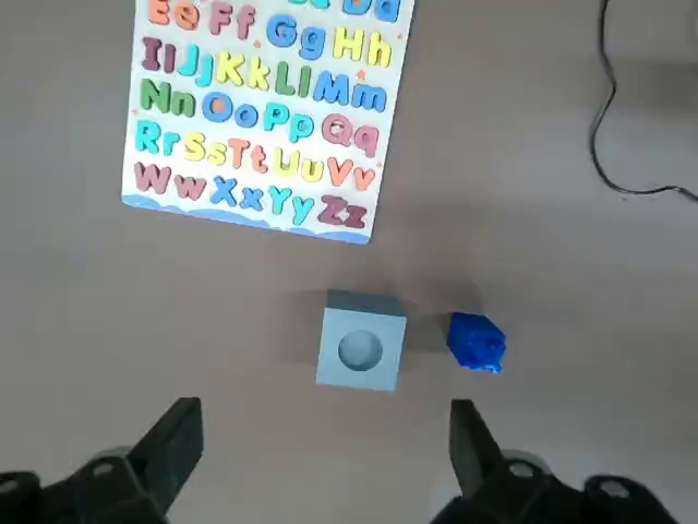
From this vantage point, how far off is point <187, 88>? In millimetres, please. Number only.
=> 479
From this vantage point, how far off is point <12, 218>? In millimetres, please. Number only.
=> 505
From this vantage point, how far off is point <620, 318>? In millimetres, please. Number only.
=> 550
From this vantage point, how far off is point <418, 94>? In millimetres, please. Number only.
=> 487
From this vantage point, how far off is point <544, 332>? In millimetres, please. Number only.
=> 552
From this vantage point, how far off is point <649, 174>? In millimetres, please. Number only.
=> 511
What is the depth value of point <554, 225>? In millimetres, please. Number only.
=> 522
